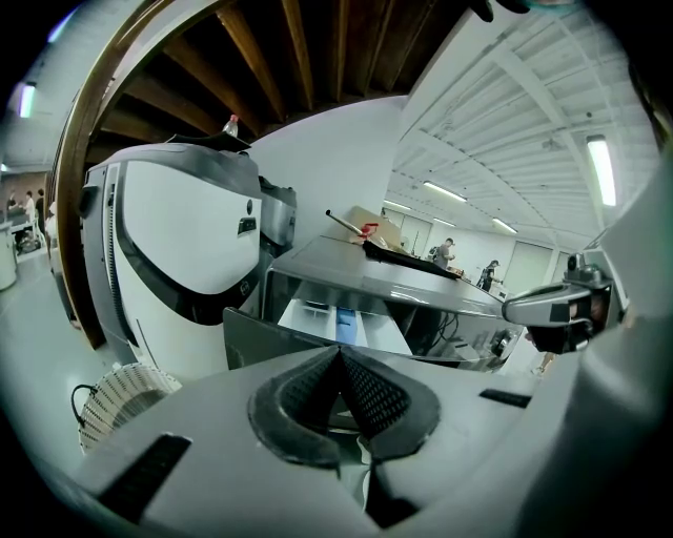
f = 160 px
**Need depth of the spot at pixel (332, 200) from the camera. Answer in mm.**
1449 millimeters or so.

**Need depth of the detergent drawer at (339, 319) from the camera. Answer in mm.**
217 millimeters or so.

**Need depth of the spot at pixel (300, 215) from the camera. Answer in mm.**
1475 millimeters or so.

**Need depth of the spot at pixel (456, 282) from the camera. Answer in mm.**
427 millimeters or so.

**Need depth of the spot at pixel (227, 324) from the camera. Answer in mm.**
119 millimeters or so.

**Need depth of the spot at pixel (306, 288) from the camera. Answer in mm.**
201 millimeters or so.

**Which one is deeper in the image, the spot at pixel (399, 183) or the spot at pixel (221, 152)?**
The spot at pixel (399, 183).

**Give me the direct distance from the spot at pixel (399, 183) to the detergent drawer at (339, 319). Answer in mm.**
Somewhere around 4230 millimeters.

